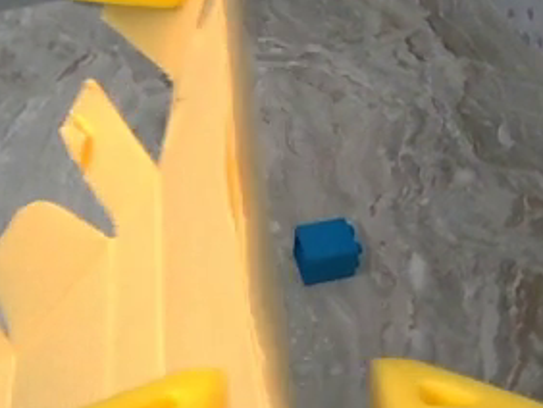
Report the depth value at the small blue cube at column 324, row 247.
53.7 centimeters
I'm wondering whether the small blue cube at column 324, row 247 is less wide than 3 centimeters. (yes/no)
no
